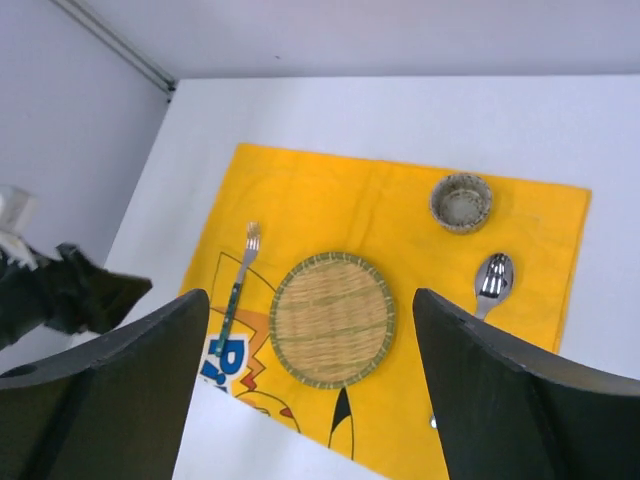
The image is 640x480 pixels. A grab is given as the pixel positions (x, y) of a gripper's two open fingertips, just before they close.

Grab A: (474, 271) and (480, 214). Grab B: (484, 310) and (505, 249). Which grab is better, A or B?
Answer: B

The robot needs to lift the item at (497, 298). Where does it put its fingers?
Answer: [[468, 271], [524, 288]]

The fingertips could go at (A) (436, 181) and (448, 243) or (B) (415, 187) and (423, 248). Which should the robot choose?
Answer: A

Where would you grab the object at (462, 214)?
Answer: [[427, 218], [499, 197]]

